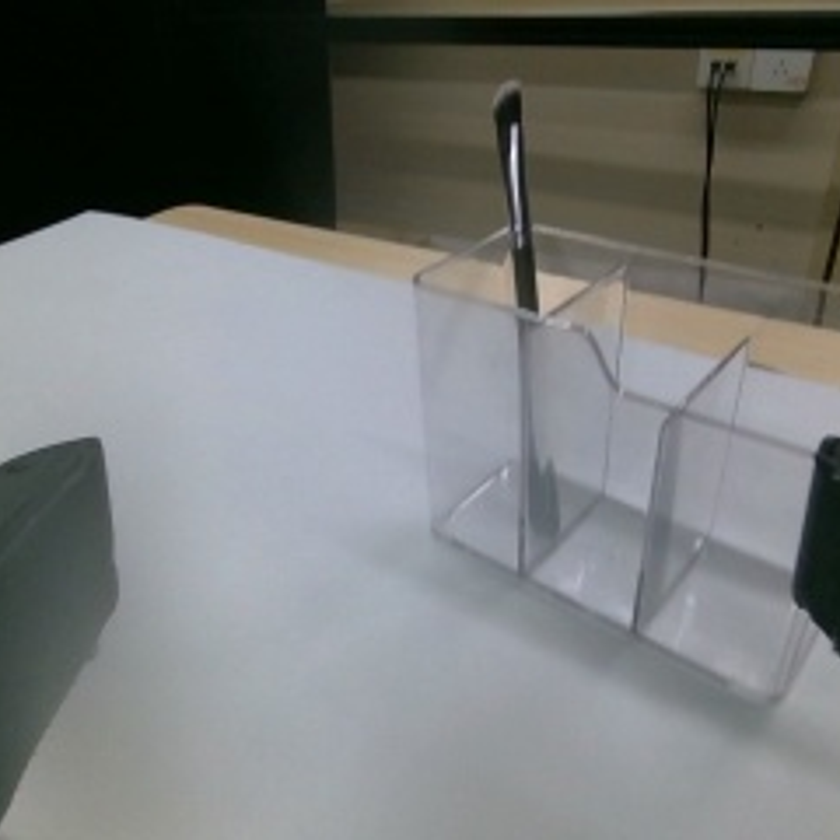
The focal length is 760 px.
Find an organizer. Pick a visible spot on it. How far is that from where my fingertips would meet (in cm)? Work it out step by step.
Where the fingertips would meet: pixel (447, 462), depth ≈ 11.2 cm
Organizer: pixel (631, 411), depth ≈ 19.6 cm
Ahead = object depth − fingertip depth = 19.6 − 11.2 = 8.4 cm
Right of the fingertips ≈ 5.4 cm
Down from the fingertips ≈ -0.8 cm
Straight-line distance = √(ahead² + right² + down²) = √(8.4² + 5.4² + (-0.8)²) = 10.0 cm
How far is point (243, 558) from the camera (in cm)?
28.0
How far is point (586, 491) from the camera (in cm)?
22.0
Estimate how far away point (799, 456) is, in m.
0.172
